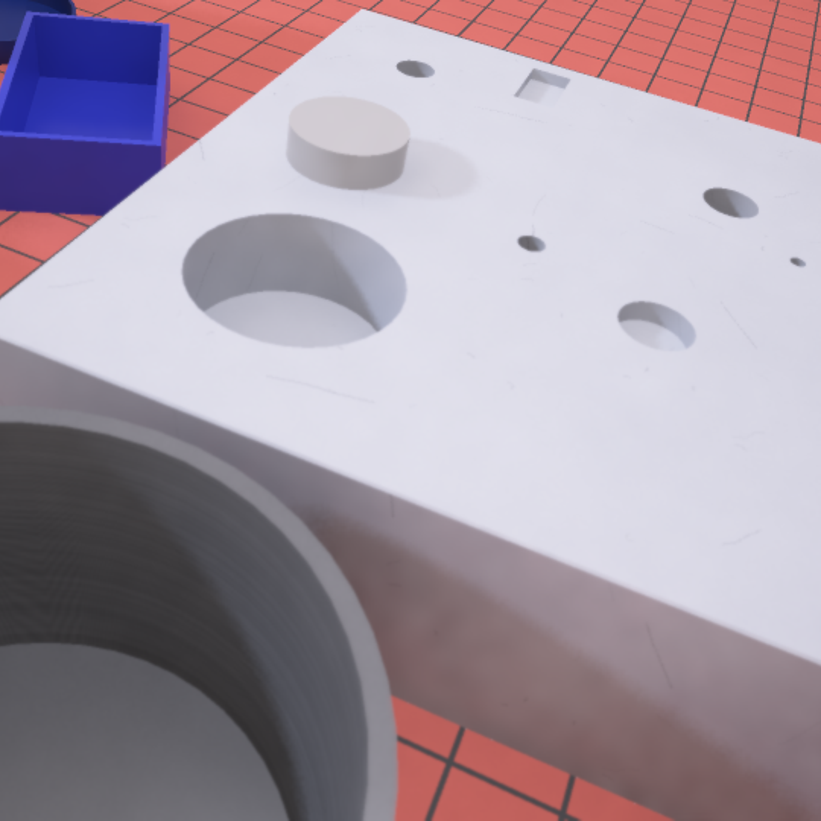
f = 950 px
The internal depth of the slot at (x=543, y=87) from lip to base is 0.4 cm.
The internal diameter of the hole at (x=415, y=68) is 1.2 cm.
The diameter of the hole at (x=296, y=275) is 4.9 cm.
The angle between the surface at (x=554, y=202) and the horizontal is 0 degrees.
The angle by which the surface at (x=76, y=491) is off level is 89 degrees.
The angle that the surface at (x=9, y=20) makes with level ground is 0 degrees.
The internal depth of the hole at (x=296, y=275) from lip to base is 2.3 cm.
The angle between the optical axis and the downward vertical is 48 degrees.
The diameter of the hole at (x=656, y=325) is 1.8 cm.
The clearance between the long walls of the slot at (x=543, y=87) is 1.3 cm.
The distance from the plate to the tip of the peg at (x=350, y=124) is 1.0 cm.
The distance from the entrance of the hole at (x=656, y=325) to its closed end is 0.5 cm.
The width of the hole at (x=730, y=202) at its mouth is 1.5 cm.
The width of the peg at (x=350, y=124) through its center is 3.1 cm.
